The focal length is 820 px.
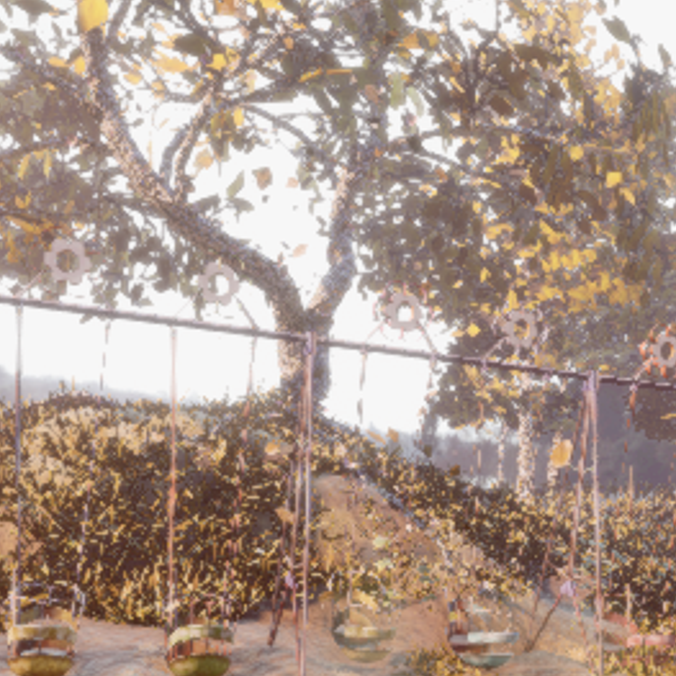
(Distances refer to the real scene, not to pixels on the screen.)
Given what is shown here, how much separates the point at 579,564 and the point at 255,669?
1686 centimetres

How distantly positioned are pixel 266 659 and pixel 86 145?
17.2 meters

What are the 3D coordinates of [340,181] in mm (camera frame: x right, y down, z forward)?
(187, -5616, 33732)

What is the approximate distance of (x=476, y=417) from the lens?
55265 mm

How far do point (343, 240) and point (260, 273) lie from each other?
20.4ft

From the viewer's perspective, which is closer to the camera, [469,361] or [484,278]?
[469,361]

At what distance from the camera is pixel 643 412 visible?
53558mm

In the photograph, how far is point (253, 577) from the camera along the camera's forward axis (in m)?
19.9

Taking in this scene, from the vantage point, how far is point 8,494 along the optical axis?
19.8 m

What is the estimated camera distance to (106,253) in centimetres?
3637

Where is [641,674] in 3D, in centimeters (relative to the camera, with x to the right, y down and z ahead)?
(603, 665, 1502)

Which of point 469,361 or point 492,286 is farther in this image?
point 492,286

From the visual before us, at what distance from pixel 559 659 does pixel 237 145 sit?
26393 mm

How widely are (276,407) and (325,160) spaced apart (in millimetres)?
10231

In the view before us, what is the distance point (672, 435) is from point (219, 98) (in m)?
35.5

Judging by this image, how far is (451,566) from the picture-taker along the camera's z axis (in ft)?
69.5

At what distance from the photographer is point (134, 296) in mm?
33950

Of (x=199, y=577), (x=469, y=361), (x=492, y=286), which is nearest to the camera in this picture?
(x=469, y=361)

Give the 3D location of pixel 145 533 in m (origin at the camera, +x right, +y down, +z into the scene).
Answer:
(-4.79, 4.95, 20.16)

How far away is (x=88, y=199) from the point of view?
46.2m

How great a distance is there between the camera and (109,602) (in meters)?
17.4

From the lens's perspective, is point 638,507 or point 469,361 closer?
point 469,361

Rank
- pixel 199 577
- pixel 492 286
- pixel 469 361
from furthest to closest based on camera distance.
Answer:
pixel 492 286, pixel 199 577, pixel 469 361
